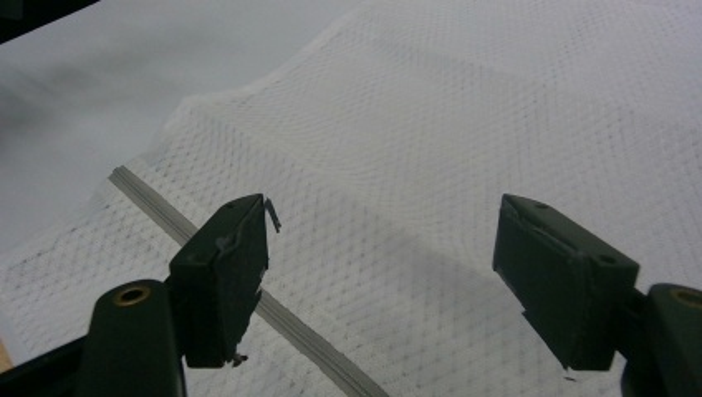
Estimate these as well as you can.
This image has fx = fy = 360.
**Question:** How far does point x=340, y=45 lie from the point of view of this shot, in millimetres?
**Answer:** 307

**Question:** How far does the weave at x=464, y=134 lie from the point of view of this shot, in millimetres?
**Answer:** 230

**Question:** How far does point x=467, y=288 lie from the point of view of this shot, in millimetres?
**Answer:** 167

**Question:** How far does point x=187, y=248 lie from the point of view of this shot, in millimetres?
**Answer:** 74

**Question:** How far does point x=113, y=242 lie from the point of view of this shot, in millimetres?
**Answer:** 208

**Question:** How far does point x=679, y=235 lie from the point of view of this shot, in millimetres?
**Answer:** 175

